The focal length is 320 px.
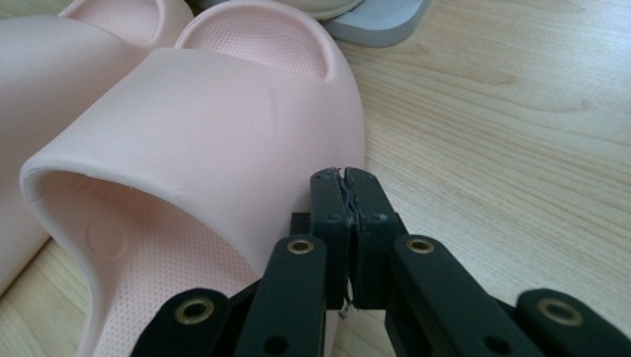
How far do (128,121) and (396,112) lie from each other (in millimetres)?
125

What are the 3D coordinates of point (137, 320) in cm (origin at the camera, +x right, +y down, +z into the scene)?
(-6.9, 5.5, 12.5)

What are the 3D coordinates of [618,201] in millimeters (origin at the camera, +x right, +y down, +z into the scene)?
(124, 10, 131)

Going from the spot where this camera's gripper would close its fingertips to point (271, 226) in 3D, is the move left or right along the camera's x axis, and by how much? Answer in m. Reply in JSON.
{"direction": "left", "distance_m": 0.021}

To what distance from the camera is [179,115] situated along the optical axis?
89mm

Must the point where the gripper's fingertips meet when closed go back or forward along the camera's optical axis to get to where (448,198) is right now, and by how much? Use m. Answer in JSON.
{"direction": "forward", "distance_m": 0.032}

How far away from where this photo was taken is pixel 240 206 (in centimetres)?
8.3

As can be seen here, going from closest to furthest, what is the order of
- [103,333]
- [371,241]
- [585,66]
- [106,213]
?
[371,241] < [106,213] < [103,333] < [585,66]

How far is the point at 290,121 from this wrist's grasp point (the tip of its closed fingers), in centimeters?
3.1

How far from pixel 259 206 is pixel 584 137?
15.0 centimetres

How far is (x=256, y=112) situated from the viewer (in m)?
0.097

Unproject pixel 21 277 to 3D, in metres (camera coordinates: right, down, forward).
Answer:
(-0.155, 0.053, 0.170)

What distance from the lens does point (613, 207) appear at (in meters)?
0.131

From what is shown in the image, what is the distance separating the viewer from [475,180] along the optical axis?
146mm

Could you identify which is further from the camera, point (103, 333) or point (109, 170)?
point (103, 333)

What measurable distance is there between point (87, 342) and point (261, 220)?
11.8cm

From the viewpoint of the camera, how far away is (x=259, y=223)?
8.6 cm

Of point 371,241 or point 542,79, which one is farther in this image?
point 542,79

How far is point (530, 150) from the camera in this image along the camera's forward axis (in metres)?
0.146

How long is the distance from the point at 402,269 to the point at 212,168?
2.04 inches

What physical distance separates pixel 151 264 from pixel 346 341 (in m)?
0.087

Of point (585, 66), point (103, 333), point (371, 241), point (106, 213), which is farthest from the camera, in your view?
point (585, 66)

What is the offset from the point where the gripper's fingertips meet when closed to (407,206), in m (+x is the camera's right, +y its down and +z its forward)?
(0.033, 0.006, 0.035)

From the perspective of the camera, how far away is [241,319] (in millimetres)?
61

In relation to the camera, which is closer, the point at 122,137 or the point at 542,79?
the point at 122,137

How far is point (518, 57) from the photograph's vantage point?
0.167 meters

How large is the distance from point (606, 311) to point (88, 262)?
18.9cm
